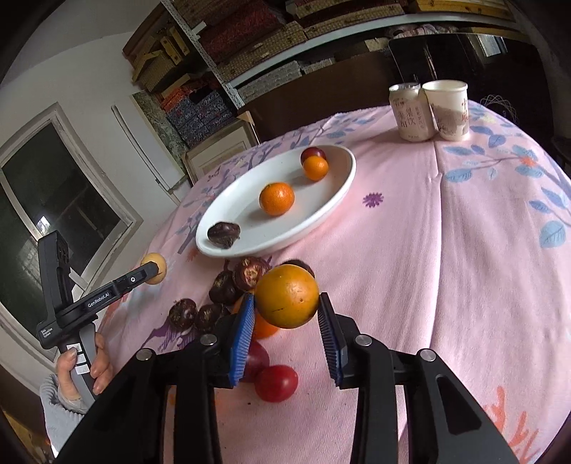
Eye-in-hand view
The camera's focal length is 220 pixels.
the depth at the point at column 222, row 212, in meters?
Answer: About 0.371 m
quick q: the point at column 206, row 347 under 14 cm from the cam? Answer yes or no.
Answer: Yes
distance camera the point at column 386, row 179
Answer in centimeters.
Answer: About 24.8 cm
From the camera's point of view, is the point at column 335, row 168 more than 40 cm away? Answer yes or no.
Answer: No
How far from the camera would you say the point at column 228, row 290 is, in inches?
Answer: About 8.7 in
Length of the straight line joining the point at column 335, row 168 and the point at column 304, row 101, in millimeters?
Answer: About 940 mm
